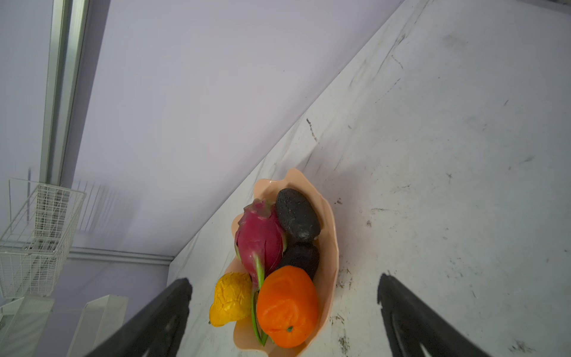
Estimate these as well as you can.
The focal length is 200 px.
Input: Work out how far the gripper fingertips are from the blackish bumpy oval fruit seen at column 298, row 220.
Output: roughly 18.8 centimetres
Input: Need to know: does aligning with the fruit bowl seen at column 266, row 187 require a leftward move of the jaws?
Output: yes
